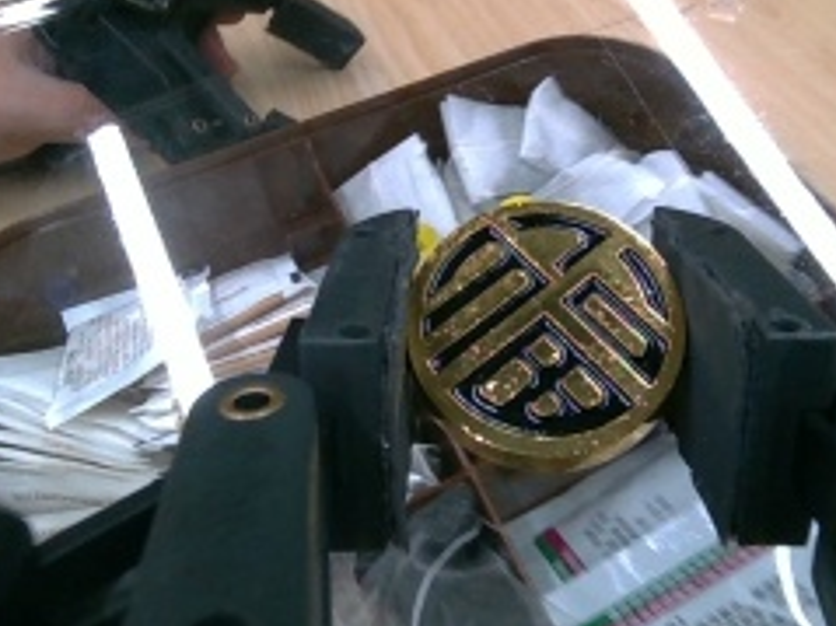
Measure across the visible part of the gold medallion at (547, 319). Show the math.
Physical span ≈ 3.2 cm
Edge pixels: (533, 466), (559, 205)
Span in the image = √((559 − 533)² + (466 − 205)²) = 262 px
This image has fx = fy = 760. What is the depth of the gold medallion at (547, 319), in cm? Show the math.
Distance = focal length × physical span ÷ span in the image = 760 × 3.2 ÷ 262 = 9.3 cm
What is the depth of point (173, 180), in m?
0.245
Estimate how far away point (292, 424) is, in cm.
6.4
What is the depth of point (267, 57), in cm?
37.5
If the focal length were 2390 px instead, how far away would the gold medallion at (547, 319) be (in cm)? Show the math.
Distance = focal length × physical span ÷ span in the image = 2390 × 3.2 ÷ 262 = 29.2 cm
